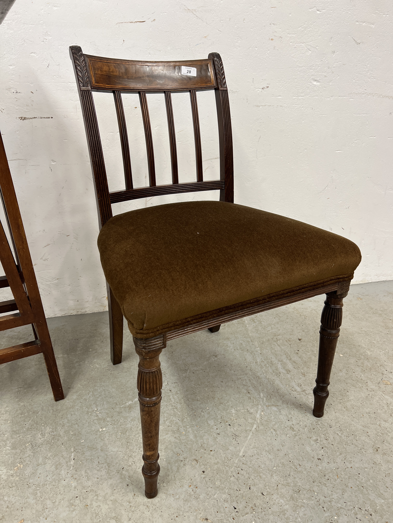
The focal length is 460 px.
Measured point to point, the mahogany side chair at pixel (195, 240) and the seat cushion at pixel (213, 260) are 7 cm apart.
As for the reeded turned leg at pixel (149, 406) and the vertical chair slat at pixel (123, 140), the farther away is the vertical chair slat.
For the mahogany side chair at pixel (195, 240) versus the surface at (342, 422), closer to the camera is the mahogany side chair at pixel (195, 240).
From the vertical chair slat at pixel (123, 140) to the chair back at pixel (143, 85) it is 15 cm.
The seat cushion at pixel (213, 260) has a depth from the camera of 88 cm.
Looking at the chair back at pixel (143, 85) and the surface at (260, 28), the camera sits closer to the chair back at pixel (143, 85).
